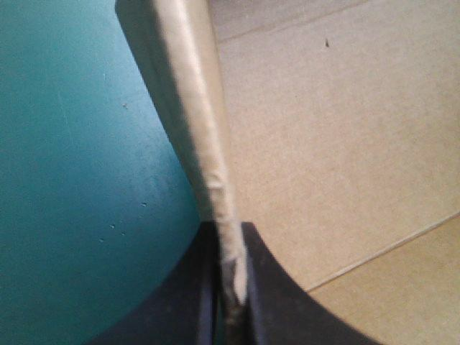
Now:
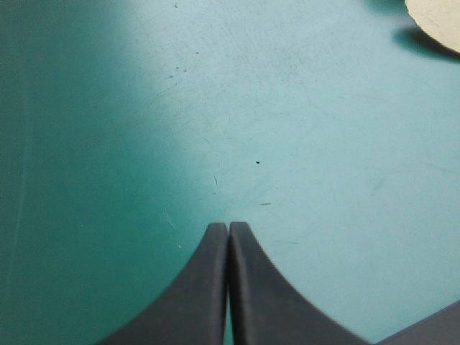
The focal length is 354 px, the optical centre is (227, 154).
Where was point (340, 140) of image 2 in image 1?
out of view
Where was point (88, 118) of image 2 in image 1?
out of view
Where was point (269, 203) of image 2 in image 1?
out of view
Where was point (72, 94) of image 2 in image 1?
out of view
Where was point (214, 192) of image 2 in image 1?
out of view
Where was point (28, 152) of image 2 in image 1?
out of view
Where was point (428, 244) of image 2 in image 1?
out of view
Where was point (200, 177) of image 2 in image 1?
out of view
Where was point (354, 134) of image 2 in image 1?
out of view
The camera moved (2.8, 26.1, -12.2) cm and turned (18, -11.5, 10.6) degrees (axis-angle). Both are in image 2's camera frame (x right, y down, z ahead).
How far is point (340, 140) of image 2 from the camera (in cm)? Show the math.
Match in image 1: out of view, so can't triangulate
Depth by eye ≈ 33.2 cm
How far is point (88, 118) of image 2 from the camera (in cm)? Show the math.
Match in image 1: out of view, so can't triangulate
Depth by eye ≈ 37.1 cm
